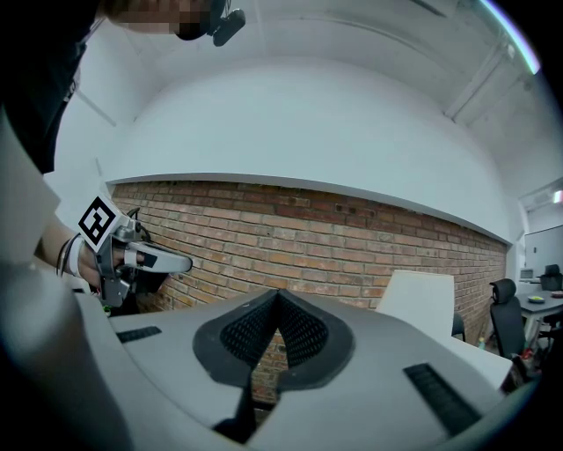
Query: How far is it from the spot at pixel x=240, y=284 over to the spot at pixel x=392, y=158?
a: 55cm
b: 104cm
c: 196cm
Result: b
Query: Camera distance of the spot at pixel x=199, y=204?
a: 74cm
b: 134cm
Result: a
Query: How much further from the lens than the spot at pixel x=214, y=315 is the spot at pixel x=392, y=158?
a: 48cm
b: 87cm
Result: a
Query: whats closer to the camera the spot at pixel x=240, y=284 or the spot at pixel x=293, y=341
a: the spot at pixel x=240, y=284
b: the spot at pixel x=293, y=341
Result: b
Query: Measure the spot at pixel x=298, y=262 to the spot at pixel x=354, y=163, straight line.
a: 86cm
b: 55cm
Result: b
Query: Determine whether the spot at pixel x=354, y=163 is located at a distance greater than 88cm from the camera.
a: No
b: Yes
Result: a
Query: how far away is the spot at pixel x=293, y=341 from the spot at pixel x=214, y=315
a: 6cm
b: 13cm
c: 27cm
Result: a
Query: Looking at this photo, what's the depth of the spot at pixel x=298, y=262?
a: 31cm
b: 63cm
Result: b
